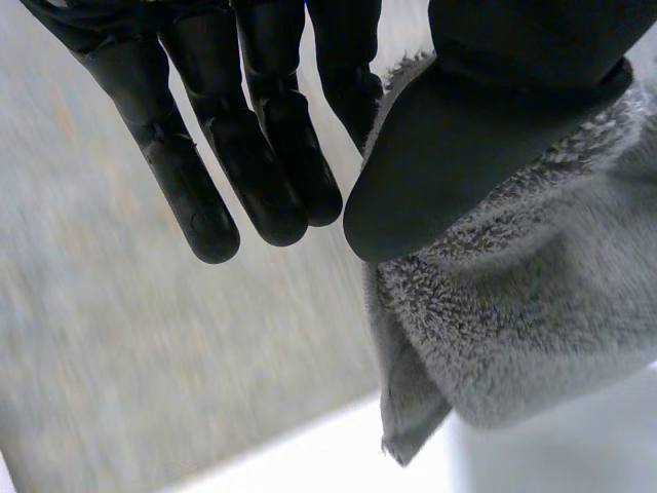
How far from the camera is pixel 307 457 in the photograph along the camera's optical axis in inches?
22.09

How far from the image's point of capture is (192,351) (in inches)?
25.01

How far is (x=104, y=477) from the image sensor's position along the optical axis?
59.8 cm

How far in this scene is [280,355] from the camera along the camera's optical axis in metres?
0.663

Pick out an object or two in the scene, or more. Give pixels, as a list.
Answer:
- towel (513, 318)

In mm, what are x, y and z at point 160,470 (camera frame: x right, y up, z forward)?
(-259, -340, 613)

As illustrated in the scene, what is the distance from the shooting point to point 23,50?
0.593m

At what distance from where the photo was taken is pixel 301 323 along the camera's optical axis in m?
0.673

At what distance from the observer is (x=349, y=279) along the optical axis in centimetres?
69.5

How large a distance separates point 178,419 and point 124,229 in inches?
12.11

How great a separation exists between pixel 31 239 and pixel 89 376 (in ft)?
0.730

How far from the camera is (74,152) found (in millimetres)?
611

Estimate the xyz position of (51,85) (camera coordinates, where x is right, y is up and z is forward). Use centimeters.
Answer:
(-41.8, 24.8, 60.1)

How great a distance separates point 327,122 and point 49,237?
0.476 m

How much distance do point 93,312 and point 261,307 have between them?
0.828 ft
